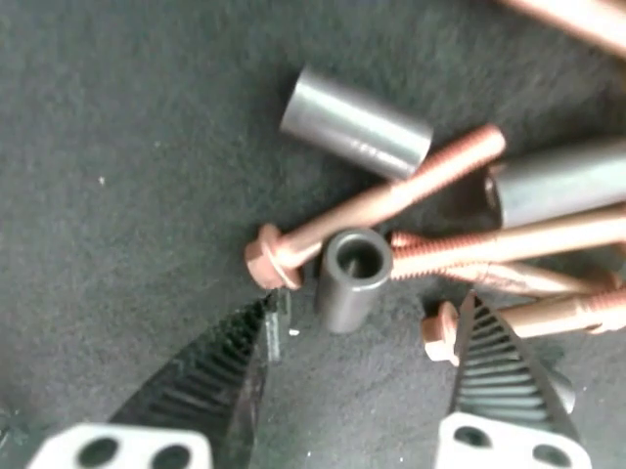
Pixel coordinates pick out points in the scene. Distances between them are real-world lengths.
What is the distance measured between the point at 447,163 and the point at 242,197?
0.197ft

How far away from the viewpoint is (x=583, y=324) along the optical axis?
0.134 metres

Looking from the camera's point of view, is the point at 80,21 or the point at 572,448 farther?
the point at 80,21

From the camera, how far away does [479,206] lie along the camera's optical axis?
13.2cm

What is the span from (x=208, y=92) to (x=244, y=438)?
0.277 feet

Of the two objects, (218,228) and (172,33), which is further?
(218,228)

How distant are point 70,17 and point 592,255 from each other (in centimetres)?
16.0

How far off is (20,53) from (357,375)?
14.9 cm

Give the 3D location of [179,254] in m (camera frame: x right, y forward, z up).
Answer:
(-0.047, 0.144, -0.006)

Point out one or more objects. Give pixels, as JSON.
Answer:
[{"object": "sleeve", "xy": [352, 277]}]

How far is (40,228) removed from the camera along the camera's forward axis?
0.460ft

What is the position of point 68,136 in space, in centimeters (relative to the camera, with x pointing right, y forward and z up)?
(-7.1, 12.3, 2.8)

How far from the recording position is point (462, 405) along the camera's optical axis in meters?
0.095

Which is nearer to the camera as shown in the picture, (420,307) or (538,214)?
(538,214)

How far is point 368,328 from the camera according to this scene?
0.160 m

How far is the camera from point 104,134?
4.85 inches

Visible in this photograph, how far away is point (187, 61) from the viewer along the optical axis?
4.42 inches

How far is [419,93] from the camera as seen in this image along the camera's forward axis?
0.378 ft
